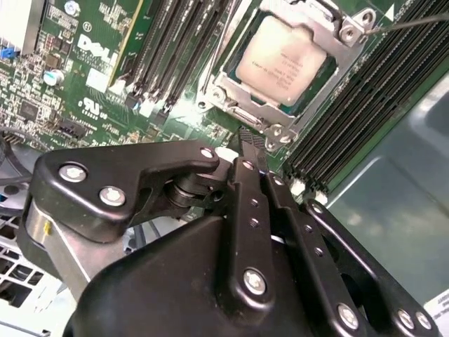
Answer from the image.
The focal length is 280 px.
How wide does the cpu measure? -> Probably around 0.043 meters.
